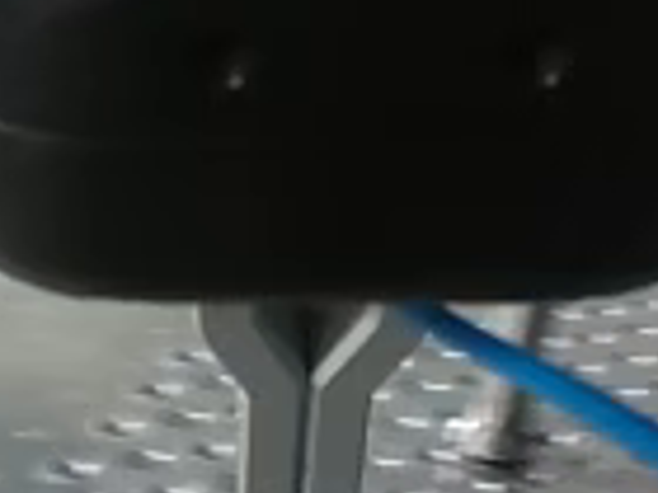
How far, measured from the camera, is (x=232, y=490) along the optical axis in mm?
264

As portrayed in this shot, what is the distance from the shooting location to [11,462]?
0.26 metres

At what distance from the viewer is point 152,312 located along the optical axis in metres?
0.34

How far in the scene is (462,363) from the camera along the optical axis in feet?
1.08

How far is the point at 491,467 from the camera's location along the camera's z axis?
28.2 centimetres

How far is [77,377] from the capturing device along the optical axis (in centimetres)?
29.9

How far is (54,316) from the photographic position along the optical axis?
1.076 ft
